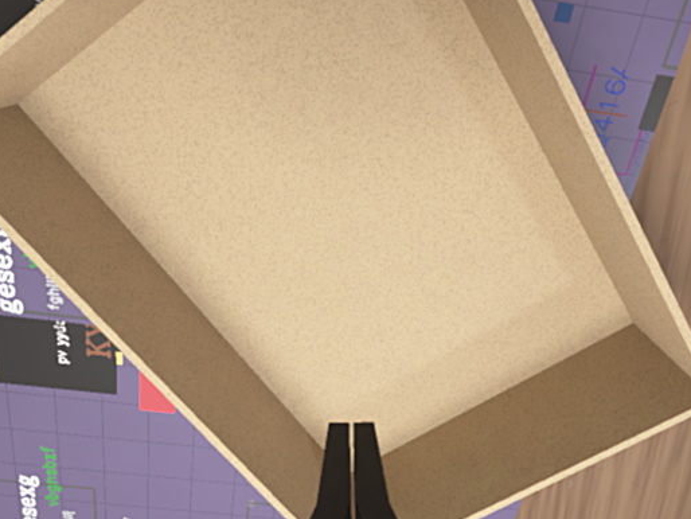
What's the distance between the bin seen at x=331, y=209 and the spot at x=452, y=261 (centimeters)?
Estimated: 7.9 centimeters.
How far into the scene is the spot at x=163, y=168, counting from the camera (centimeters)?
Around 29.2 centimeters.
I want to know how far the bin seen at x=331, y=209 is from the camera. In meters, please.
Approximately 0.304 meters.
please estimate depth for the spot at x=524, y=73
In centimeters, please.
About 24.1 centimeters from the camera.
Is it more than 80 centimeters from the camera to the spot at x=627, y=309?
No.
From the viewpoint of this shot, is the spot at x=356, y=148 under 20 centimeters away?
No.
